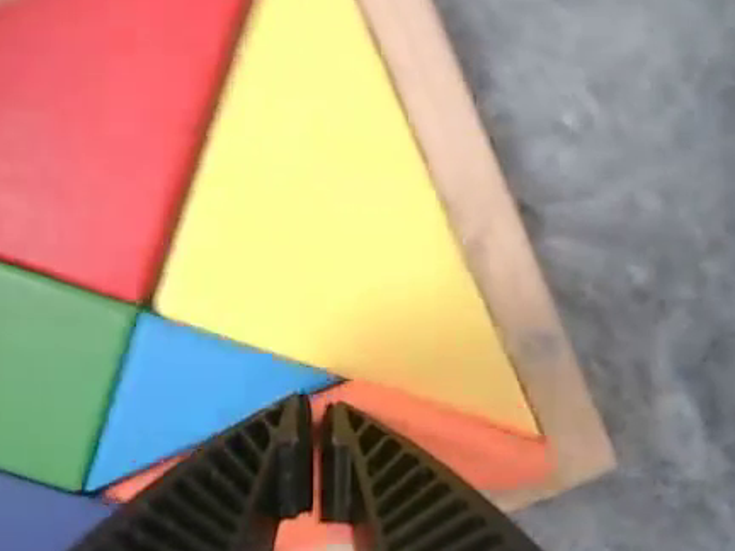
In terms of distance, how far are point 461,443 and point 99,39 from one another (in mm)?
86

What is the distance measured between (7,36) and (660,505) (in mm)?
136

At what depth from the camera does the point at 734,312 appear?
135 mm

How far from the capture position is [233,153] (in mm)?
117

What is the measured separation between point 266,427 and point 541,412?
0.047m

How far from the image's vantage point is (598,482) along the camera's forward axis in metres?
0.143

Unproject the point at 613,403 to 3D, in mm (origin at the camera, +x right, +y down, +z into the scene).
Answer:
(45, 23, 139)

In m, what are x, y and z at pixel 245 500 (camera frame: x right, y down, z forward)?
(-0.016, 0.030, 0.103)

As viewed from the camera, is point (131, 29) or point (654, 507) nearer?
point (131, 29)

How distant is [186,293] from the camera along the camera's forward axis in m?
0.122

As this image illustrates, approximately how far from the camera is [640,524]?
14.5 centimetres

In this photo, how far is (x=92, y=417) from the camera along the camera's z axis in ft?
0.414

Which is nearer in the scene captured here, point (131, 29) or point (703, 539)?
point (131, 29)

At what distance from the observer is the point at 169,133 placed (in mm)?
116

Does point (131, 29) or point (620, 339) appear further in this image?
point (620, 339)

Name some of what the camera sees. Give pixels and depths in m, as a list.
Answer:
- red triangle [50, 114]: 0.115 m
- yellow triangle [322, 216]: 0.120 m
- small blue triangle [193, 385]: 0.126 m
- green square [5, 359]: 0.123 m

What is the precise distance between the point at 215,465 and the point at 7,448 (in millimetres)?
43

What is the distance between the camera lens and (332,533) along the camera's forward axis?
132 mm
